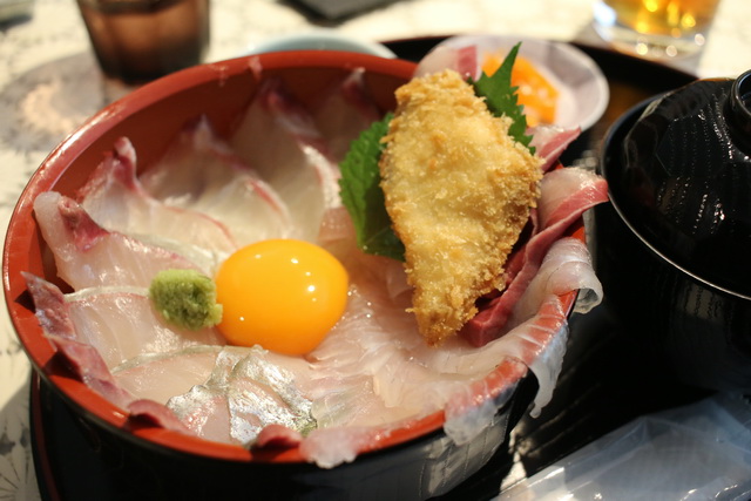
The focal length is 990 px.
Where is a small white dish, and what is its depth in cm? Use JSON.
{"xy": [552, 67], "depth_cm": 45.7}
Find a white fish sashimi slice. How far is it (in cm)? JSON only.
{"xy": [97, 248], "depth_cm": 29.9}
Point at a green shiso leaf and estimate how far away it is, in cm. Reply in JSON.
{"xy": [372, 149], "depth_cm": 32.7}
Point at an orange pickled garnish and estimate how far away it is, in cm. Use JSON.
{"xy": [528, 88], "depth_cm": 42.9}
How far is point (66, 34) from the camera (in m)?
0.49
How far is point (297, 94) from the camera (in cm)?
35.7
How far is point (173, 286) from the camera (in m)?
0.29
